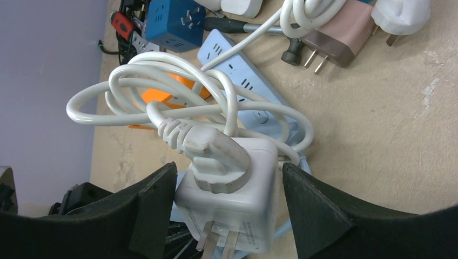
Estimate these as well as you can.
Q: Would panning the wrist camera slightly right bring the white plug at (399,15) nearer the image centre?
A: yes
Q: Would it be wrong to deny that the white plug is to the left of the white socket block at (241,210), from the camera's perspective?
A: no
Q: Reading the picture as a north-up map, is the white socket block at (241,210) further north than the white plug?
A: no
